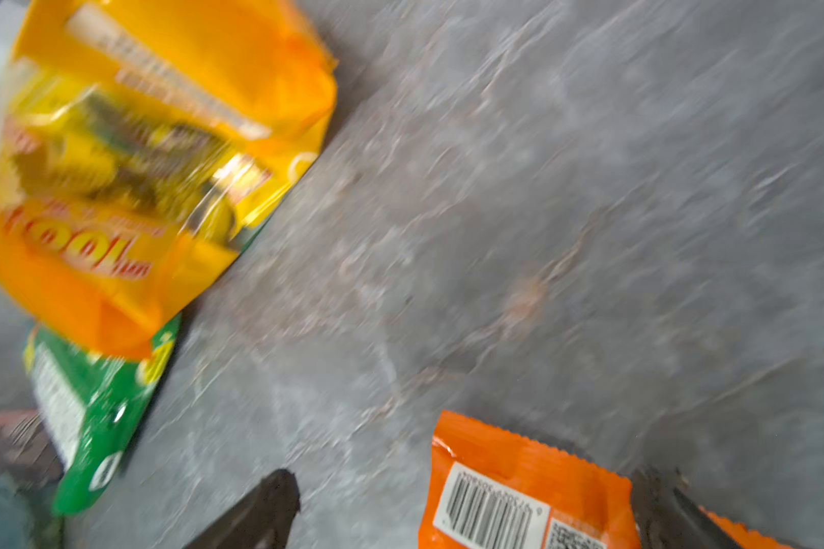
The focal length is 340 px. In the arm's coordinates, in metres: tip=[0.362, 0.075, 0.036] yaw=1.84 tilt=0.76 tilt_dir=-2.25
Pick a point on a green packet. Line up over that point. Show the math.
Green packet: at (93, 392)
Where the gripper would land: (475, 475)
Offset right in the image ≈ -0.226 m
Offset up in the image ≈ 0.011 m
Image right, in the arm's axes = (cos(yaw), sin(yaw)) = (cos(1.84), sin(1.84)) = (-0.266, 0.964)
Image up, in the arm's axes = (-sin(yaw), cos(yaw)) = (-0.964, -0.266)
Move = offset right × image right + offset up × image up = -0.226 × (-0.266, 0.964) + 0.011 × (-0.964, -0.266) = (0.050, -0.221) m
Target = tip + move = (0.362, 0.075) + (0.050, -0.221) = (0.412, -0.146) m
Distance to move = √(0.050² + (-0.221)²) = 0.227 m
Lined up to begin with (within 0.02 m)? 0.227 ≥ 0.02, so no
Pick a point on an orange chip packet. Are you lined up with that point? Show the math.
Orange chip packet: at (527, 537)
Where the gripper would land: (475, 475)
Offset right in the image ≈ 0.016 m
Offset up in the image ≈ -0.012 m
Image right, in the arm's axes = (cos(yaw), sin(yaw)) = (cos(1.84), sin(1.84)) = (-0.266, 0.964)
Image up, in the arm's axes = (-sin(yaw), cos(yaw)) = (-0.964, -0.266)
Move = offset right × image right + offset up × image up = 0.016 × (-0.266, 0.964) + (-0.012) × (-0.964, -0.266) = (0.007, 0.019) m
Target = tip + move = (0.362, 0.075) + (0.007, 0.019) = (0.369, 0.094) m
Distance to move = √(0.007² + 0.019²) = 0.02025 m
Lined up (within 0.02 m)? 0.02025 ≥ 0.02, so no
